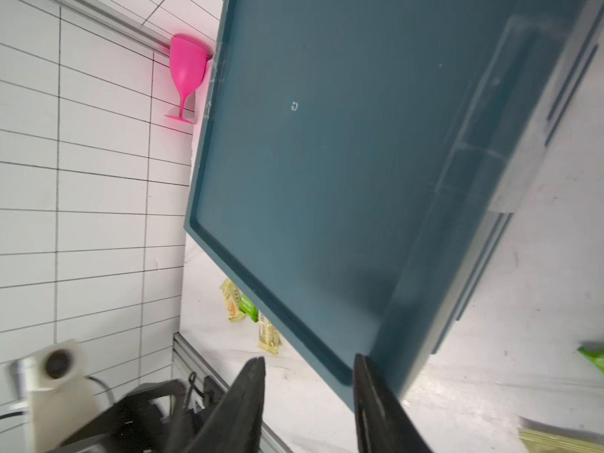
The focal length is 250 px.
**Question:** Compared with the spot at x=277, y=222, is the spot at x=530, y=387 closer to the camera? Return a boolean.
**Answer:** false

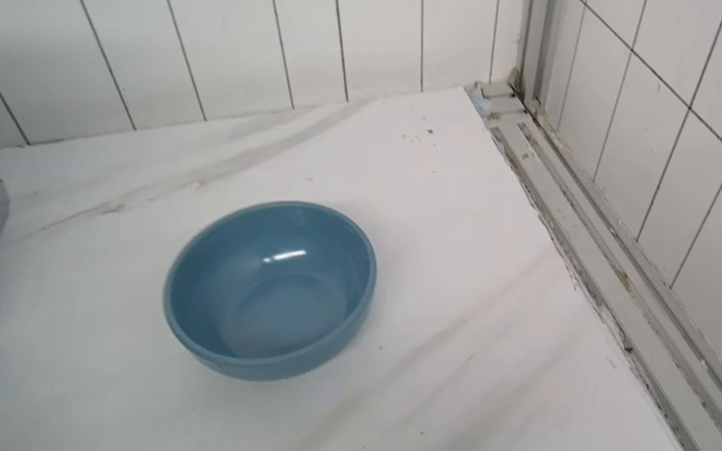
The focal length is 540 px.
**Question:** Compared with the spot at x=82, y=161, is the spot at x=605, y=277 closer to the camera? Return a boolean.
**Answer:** true

